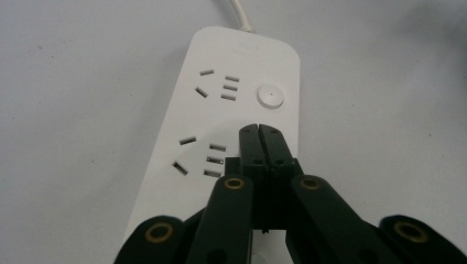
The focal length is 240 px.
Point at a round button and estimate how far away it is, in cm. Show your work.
Location: (270, 96)
Edge pixels: (258, 96), (283, 96)
Apparent span = 283 - 258 = 25 px
True span: about 1.4 cm
Distance from the camera = focal length * true span / apparent span = 240 * 1.4 / 25 = 13.4 cm
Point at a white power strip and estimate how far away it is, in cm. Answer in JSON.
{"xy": [231, 125], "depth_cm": 11.8}
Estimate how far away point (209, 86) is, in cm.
12.7
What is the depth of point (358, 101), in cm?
17.8
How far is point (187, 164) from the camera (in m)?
0.106
